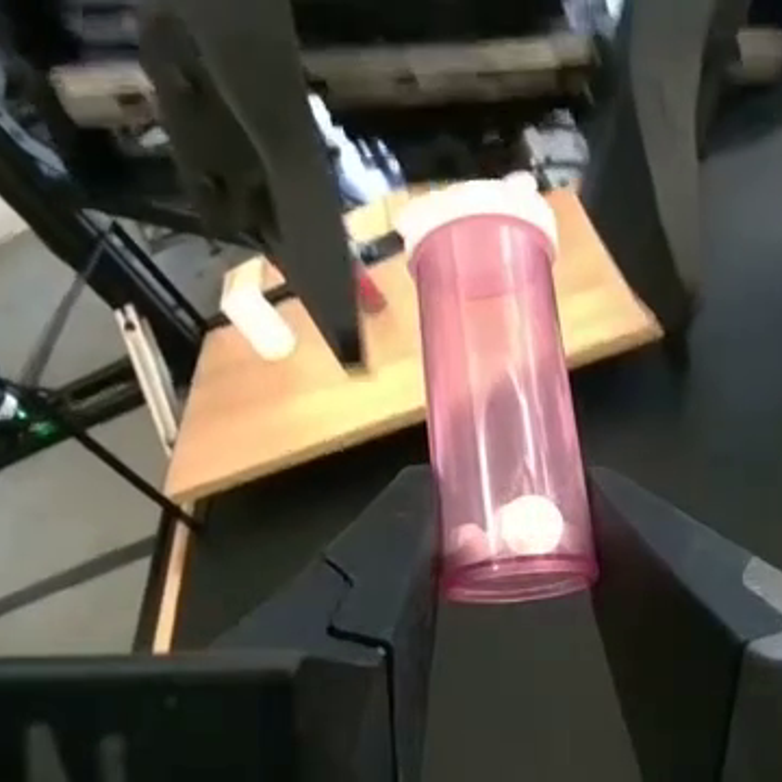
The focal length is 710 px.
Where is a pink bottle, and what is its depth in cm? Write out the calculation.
Pixel: (476, 229)
Endpoints: (471, 183), (523, 601)
Size in pixels = sqrt((523 - 471)^2 + (601 - 183)^2) = 421 px
Actual size: about 6.4 cm
Depth = focal length * actual size / size in pixels = 710 * 6.4 / 421 = 10.8 cm
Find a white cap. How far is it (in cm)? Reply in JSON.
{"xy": [505, 196], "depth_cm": 11.4}
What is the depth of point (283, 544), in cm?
52.7
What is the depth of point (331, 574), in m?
0.072
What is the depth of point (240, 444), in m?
0.549
